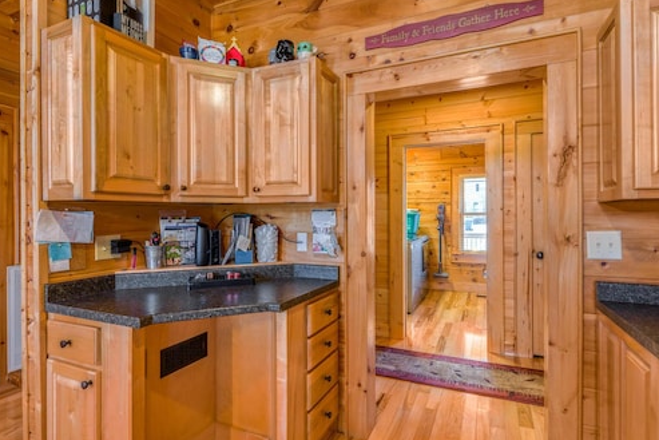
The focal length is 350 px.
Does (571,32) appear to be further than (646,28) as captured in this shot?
Yes

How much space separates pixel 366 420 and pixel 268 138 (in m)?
1.79

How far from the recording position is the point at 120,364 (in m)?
1.43

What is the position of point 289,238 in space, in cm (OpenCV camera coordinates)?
(-26, 12, 233)

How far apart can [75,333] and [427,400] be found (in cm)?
218

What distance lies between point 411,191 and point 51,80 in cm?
531

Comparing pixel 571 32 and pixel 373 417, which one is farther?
pixel 373 417

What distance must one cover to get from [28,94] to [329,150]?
1.46 m

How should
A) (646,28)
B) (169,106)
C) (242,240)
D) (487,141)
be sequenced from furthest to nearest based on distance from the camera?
(487,141)
(242,240)
(169,106)
(646,28)

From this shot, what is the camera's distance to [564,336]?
1598 mm

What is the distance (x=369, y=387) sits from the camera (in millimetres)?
2130

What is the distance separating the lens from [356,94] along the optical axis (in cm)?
210

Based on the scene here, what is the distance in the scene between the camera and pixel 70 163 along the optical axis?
159cm

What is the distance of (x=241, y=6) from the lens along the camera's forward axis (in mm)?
2473

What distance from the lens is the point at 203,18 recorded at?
2.53m

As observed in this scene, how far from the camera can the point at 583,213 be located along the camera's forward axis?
1.57m

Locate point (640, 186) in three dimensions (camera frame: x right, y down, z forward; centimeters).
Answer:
(120, -13, 125)

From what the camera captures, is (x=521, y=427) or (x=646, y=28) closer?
(x=646, y=28)

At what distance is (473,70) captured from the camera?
5.80ft

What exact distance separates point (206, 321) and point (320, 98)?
1.41m

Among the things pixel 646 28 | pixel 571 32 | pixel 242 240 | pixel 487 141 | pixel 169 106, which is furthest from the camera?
pixel 487 141

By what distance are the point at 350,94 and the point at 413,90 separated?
15.2 inches

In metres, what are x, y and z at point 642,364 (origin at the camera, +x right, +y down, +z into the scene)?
(1.08, 0.50, 1.13)
